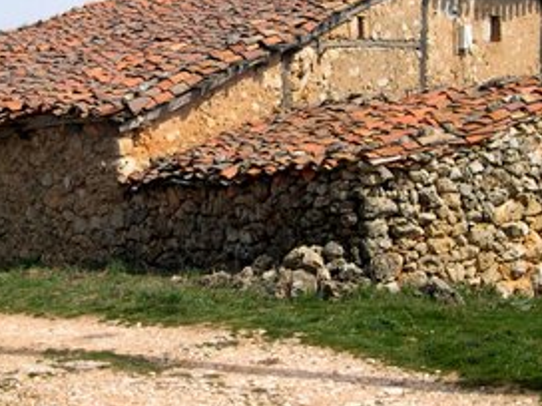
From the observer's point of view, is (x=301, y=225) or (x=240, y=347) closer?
(x=240, y=347)

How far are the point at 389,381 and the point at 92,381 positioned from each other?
2205 millimetres

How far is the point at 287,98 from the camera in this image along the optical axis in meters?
16.8

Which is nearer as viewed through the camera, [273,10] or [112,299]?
[112,299]

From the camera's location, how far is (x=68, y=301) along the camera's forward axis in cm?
1247

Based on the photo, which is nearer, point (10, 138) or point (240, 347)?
point (240, 347)

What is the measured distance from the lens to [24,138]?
16.0 metres

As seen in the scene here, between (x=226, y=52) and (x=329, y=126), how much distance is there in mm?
2411

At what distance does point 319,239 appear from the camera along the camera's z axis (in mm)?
12777

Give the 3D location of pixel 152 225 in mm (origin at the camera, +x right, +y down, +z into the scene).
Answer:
(-1475, 285, 14513)

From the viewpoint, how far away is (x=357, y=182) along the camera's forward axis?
12.3 metres

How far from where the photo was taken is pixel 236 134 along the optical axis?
1539 cm

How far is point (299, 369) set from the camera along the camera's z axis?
29.2ft

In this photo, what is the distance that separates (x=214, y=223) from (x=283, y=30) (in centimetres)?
393

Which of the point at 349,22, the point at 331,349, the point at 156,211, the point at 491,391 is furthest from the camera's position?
the point at 349,22

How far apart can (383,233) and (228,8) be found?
26.2ft

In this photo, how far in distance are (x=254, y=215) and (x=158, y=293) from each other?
1.85 meters

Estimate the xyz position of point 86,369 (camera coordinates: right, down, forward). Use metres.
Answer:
(-1.46, 1.31, 9.24)

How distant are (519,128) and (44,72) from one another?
26.8 feet

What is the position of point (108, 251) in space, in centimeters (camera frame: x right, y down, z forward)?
(-209, 63, 1502)

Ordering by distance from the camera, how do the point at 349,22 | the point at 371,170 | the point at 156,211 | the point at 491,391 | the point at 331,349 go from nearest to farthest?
the point at 491,391 < the point at 331,349 < the point at 371,170 < the point at 156,211 < the point at 349,22

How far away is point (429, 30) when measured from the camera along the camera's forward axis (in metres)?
19.0

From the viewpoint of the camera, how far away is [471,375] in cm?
846
